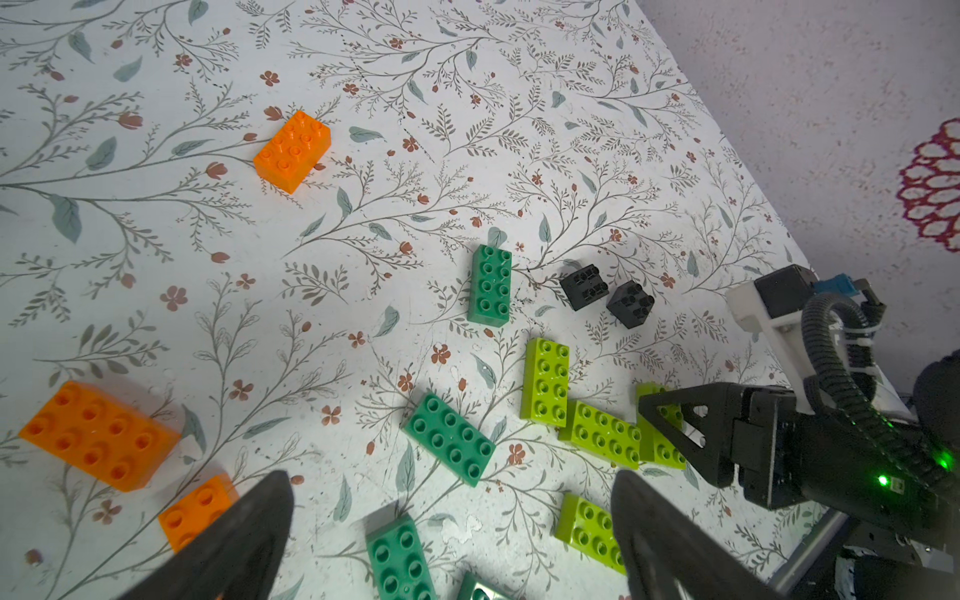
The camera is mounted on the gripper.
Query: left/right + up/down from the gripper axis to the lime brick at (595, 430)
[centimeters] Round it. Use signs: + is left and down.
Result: [-11, 13]
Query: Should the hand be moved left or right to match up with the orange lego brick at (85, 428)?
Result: left
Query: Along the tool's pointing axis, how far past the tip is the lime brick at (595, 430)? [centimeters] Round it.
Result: 14
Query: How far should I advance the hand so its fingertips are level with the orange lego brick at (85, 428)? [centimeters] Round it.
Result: 8
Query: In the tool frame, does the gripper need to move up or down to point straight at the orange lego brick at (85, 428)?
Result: down
